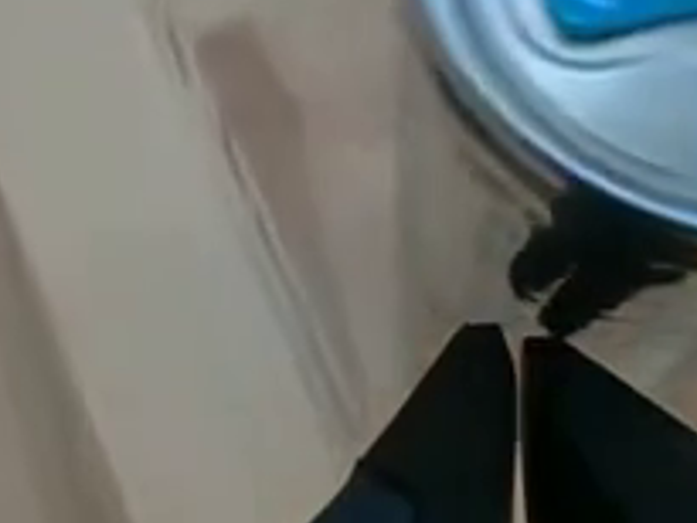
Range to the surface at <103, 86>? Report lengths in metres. About 0.220 m
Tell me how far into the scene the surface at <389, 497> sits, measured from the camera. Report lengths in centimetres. About 7.1 cm
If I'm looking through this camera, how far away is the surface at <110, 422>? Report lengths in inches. About 8.0 in
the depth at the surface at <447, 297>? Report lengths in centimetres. About 20.7 cm
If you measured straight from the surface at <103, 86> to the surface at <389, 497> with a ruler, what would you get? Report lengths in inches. About 6.5 in
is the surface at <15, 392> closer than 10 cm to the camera No
